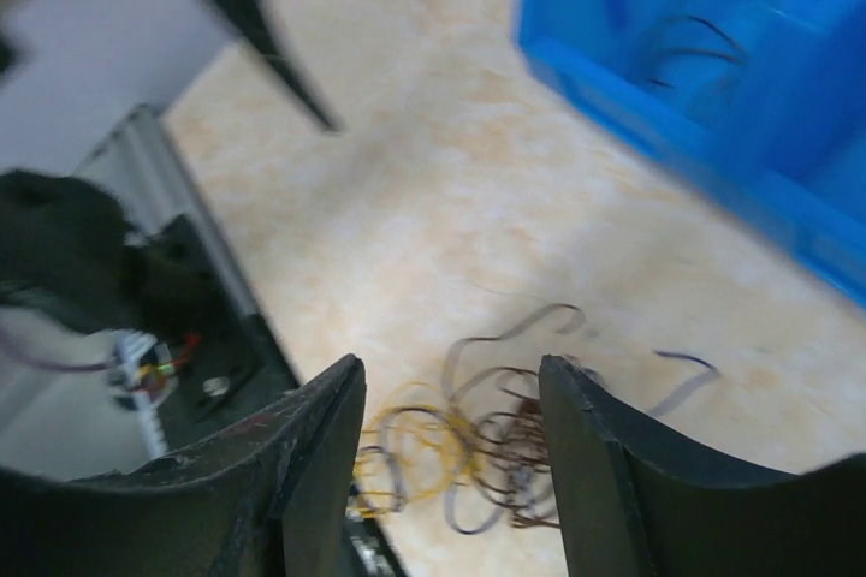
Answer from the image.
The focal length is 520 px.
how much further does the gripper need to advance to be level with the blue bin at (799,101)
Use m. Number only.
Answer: 0.103
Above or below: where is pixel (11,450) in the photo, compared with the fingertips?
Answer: below
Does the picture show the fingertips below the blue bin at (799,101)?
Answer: yes
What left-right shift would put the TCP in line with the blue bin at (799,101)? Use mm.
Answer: 132 to the right
